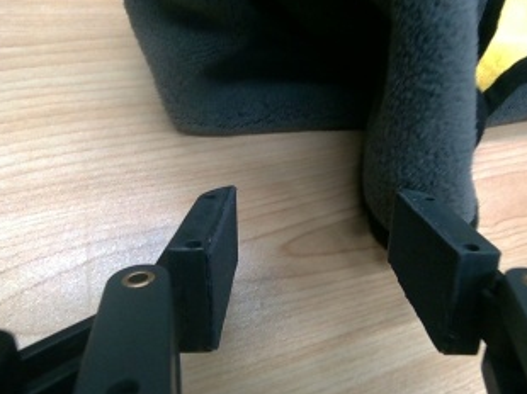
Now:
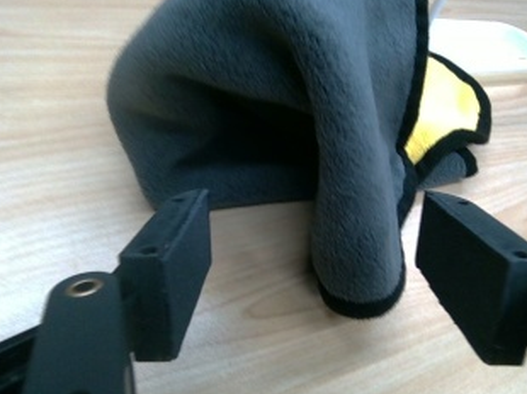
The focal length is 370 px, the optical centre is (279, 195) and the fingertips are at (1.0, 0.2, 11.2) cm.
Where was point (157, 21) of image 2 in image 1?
out of view
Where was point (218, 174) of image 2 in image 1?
[252, 91]
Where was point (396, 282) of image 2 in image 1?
[473, 217]
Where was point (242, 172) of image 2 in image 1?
[281, 90]
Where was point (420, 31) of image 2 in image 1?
out of view
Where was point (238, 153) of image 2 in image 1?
[276, 66]
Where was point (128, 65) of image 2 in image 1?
out of view
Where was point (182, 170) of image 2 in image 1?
[210, 84]
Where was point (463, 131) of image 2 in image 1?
out of view
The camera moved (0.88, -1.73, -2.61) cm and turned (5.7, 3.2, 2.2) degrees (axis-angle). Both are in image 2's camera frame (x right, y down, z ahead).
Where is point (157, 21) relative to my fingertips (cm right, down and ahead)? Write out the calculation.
In image 1: out of view, so can't triangulate
Estimated depth: about 12.0 cm
Right of the camera = (x - centre x) * depth / focal length = (157 - 279) * 12.0 / 370 = -4.0 cm
Down from the camera = (y - centre y) * depth / focal length = (21 - 195) * 12.0 / 370 = -5.6 cm
Offset = (right, down, depth) - fingertips = (-4.0, -5.6, 12.0) - (1.0, 0.2, 11.2) = (-5.0, -5.8, 0.8) cm
Between the fingers? no
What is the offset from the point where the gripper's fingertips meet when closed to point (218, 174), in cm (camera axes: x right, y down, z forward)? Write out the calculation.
In image 1: (252, 91)
Lens distortion: small
Without the rotation = (252, 91) rotated by (-5.7, -3.2, -2.2) degrees = (229, 131)
Disparity in y = 131 - 174 = -43 px
Pixels from centre = 131 - 195 = -64 px
Depth = (focal length * move down - pixels from centre * move ahead) / disparity = (370 * (-1.73) - (-64) * (-2.61)) / (-43) = (-640.1 - 167.04) / (-43) = -807.14 / (-43) = 18.8 cm
Right of the camera = (x - centre x) * depth / focal length = (218 - 279) * 18.8 / 370 = -3.1 cm
Down from the camera = (y - centre y) * depth / focal length = (174 - 195) * 18.8 / 370 = -1.1 cm
Offset = (right, down, depth) - fingertips = (-3.1, -1.1, 18.8) - (1.0, 0.2, 11.2) = (-4.1, -1.3, 7.6) cm
Between the fingers? no
